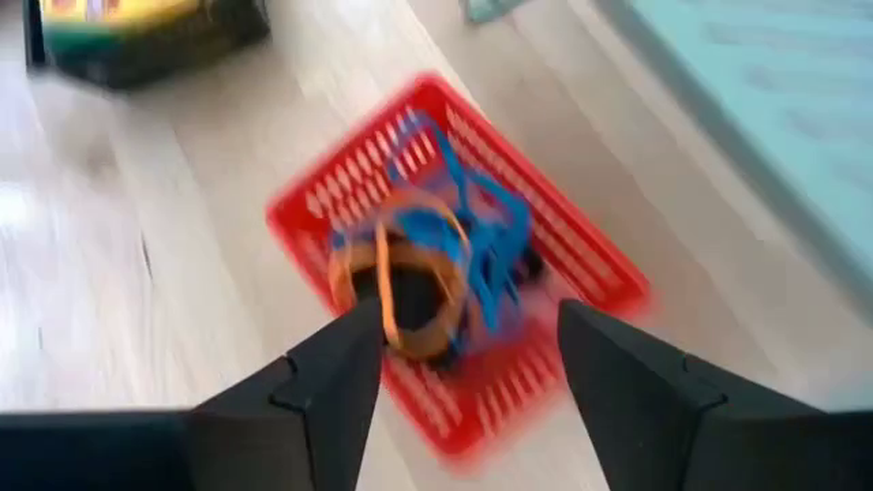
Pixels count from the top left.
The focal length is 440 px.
| the red basket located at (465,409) separation from fingertips (centimeters) | 12.6 |
